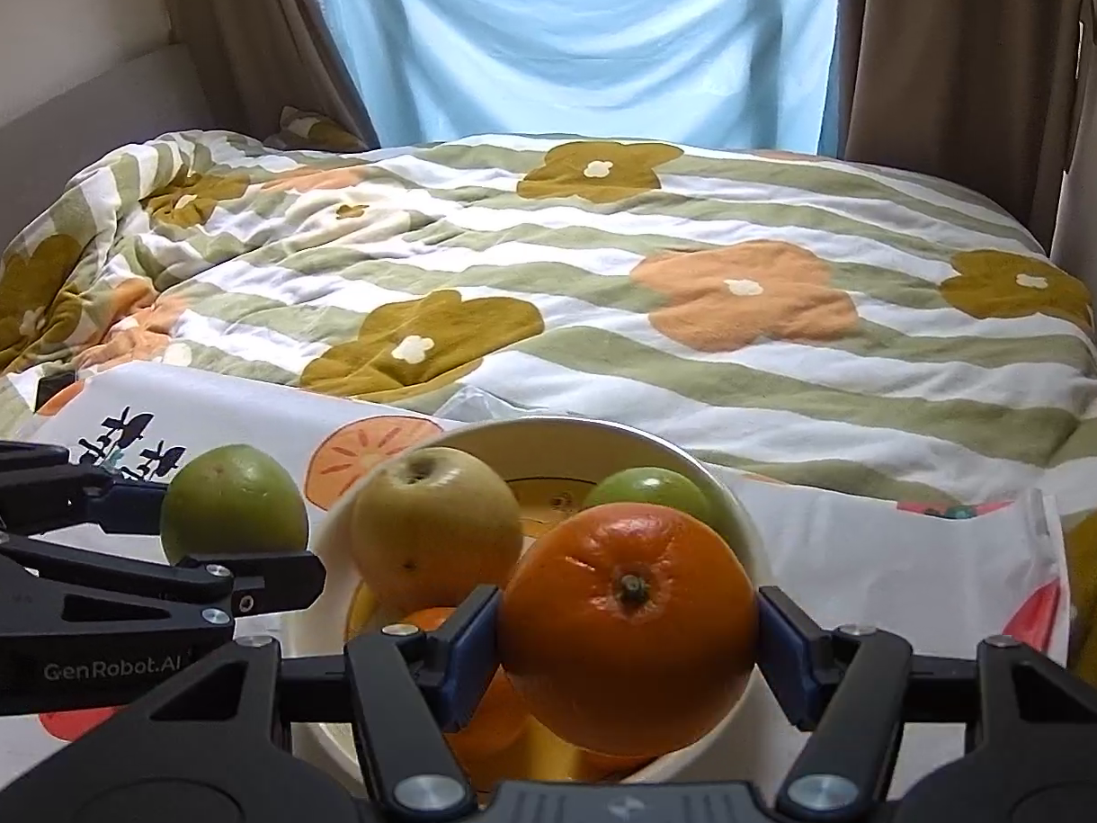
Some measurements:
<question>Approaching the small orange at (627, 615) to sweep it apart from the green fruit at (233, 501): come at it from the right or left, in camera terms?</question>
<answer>Left</answer>
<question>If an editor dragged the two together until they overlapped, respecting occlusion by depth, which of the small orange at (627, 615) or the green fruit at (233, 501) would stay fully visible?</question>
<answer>The small orange</answer>
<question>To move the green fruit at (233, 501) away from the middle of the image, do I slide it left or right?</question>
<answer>Left</answer>
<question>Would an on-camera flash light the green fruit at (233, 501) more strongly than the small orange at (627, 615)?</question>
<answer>No</answer>
